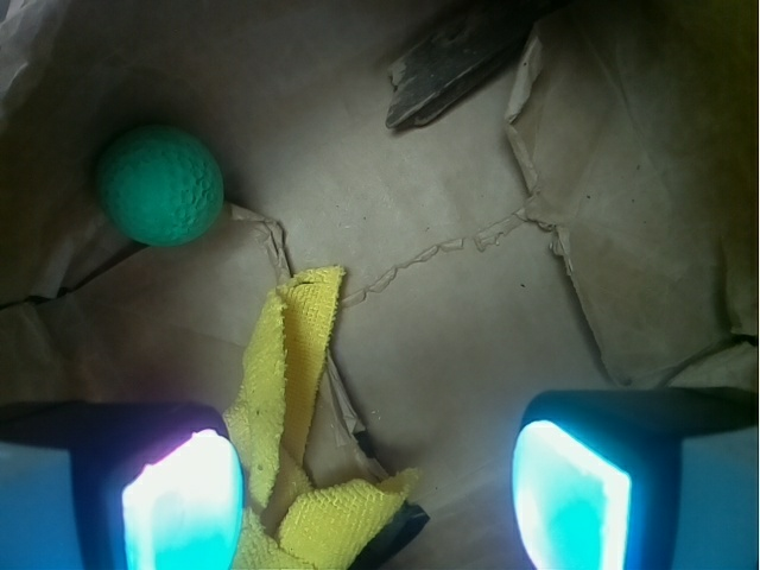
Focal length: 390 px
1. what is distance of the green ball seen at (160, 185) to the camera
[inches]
4.5
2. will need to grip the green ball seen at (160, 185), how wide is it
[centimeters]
3.7
